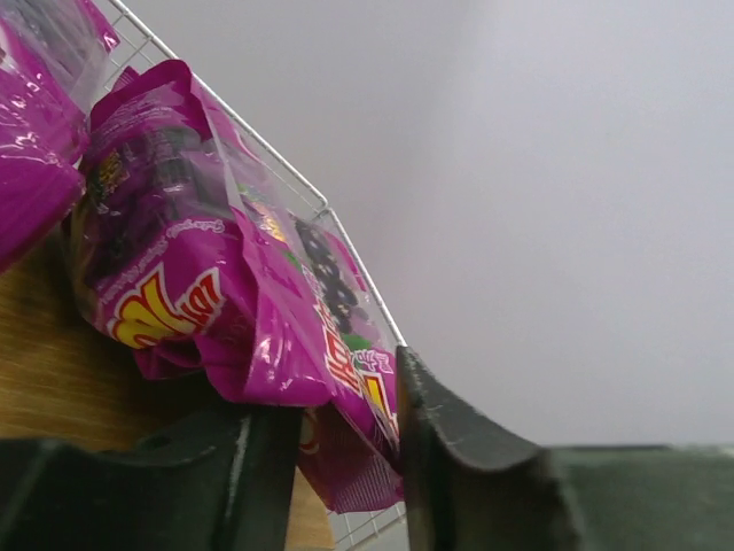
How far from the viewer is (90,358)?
0.471 ft

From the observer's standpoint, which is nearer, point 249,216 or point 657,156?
point 249,216

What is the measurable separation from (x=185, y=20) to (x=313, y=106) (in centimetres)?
17.1

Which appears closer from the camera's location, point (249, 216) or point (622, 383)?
point (249, 216)

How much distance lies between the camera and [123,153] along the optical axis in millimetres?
129

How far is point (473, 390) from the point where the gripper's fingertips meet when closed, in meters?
0.473

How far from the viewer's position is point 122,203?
12.0 cm

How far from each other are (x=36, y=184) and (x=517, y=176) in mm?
503

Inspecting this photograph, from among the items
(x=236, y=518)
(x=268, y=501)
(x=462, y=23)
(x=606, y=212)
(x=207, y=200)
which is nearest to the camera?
(x=236, y=518)

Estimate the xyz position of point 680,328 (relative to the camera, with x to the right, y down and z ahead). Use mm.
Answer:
(379, 61, 547)

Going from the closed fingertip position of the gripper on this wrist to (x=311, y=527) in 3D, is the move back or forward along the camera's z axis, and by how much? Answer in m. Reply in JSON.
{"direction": "forward", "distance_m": 0.031}

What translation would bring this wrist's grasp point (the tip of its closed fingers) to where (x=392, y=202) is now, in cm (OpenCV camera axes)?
(3.0, -11.5, 38.4)

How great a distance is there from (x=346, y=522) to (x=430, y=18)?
19.24 inches

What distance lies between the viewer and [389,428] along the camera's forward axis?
0.122 m

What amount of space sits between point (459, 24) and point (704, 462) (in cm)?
53.8

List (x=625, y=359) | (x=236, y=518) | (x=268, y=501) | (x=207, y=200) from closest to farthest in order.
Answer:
(x=236, y=518)
(x=268, y=501)
(x=207, y=200)
(x=625, y=359)

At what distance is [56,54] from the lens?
115mm

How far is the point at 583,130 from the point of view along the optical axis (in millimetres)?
500

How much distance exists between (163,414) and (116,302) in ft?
0.204

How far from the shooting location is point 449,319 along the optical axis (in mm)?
563

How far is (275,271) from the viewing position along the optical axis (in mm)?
112

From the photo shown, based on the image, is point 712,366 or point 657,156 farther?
point 712,366

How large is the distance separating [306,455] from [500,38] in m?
0.498

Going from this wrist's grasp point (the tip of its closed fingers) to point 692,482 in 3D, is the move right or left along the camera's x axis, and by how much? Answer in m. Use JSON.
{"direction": "right", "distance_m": 0.031}

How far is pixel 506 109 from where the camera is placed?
499mm

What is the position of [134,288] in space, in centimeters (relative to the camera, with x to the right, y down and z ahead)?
(-5.8, 0.2, 10.7)

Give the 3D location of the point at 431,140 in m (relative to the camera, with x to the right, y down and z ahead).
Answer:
(0.066, -0.159, 0.512)
